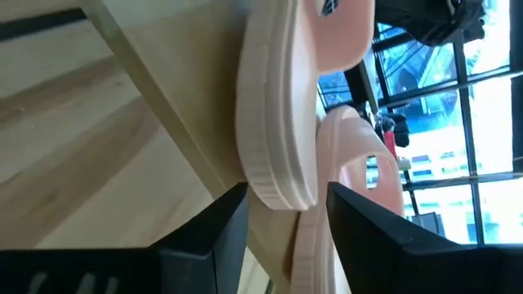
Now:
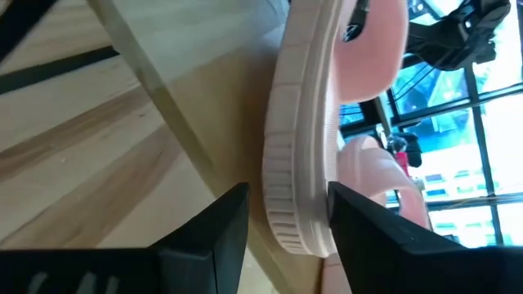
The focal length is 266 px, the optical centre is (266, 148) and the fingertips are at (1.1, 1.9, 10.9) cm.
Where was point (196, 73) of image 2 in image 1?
[161, 28]
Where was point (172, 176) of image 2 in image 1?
[152, 147]
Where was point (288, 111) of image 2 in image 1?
[258, 70]
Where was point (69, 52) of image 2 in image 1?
[34, 12]
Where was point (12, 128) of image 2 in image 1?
out of view
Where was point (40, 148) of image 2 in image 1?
[7, 112]
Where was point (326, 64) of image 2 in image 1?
[292, 21]
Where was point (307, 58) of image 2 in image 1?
[274, 17]
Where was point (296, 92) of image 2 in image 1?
[264, 51]
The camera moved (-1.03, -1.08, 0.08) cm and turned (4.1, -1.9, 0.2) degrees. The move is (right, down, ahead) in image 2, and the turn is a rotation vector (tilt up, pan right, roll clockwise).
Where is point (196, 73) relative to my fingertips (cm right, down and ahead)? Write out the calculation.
Match in image 1: (161, 28)
Lens distortion: small
Corrected for the turn = (161, 28) rotated by (-4.1, 1.9, -0.2) degrees = (174, 52)
Parallax in x = 174 - 196 = -22 px
Pixels from centre = 174 - 266 = -92 px
Depth = (focal length * move right - pixels from centre * move ahead) / parallax = (266 * (-1.03) - (-92) * 0.08) / (-22) = (-273.98 - (-7.36)) / (-22) = -266.62 / (-22) = 12.1 cm
Right of the camera = (x - centre x) * depth / focal length = (196 - 266) * 12.1 / 266 = -3.2 cm
Down from the camera = (y - centre y) * depth / focal length = (73 - 148) * 12.1 / 266 = -3.4 cm
From the fingertips = (right, down, depth) - fingertips = (-3.2, -3.4, 12.1) - (1.1, 1.9, 10.9) = (-4.3, -5.3, 1.2) cm
Between the fingers? no
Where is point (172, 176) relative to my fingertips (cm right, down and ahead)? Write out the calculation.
Match in image 1: (152, 147)
Lens distortion: small
Corrected for the turn = (152, 147) rotated by (-4.1, 1.9, -0.2) degrees = (162, 166)
Parallax in x = 162 - 172 = -10 px
Pixels from centre = 162 - 266 = -104 px
Depth = (focal length * move right - pixels from centre * move ahead) / parallax = (266 * (-1.03) - (-104) * 0.08) / (-10) = (-273.98 - (-8.32)) / (-10) = -265.66 / (-10) = 26.6 cm
Right of the camera = (x - centre x) * depth / focal length = (172 - 266) * 26.6 / 266 = -9.4 cm
Down from the camera = (y - centre y) * depth / focal length = (176 - 148) * 26.6 / 266 = 2.8 cm
From the fingertips = (right, down, depth) - fingertips = (-9.4, 2.8, 26.6) - (1.1, 1.9, 10.9) = (-10.5, 0.9, 15.7) cm
Between the fingers? no
